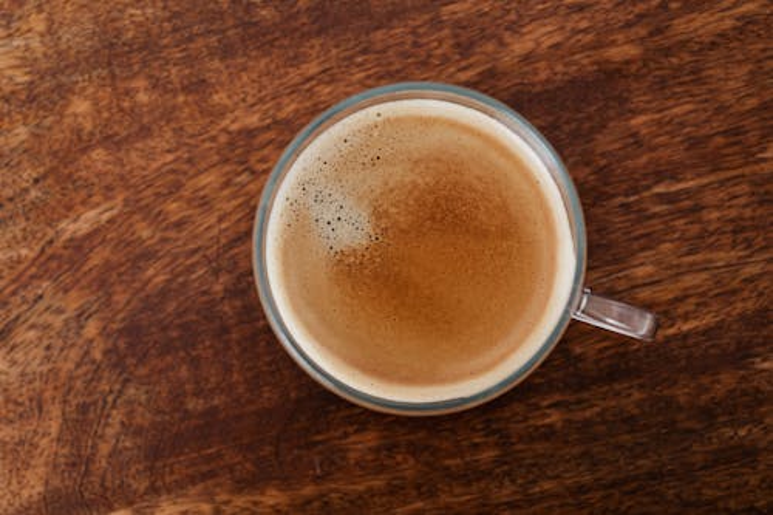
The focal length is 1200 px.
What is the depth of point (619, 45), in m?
0.342
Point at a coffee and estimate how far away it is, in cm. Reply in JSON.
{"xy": [418, 251], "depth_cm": 31.8}
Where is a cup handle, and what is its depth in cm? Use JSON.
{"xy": [616, 316], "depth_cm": 32.0}
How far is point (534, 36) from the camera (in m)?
0.342
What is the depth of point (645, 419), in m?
0.340
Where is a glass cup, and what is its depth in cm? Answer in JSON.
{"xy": [574, 212], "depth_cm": 31.9}
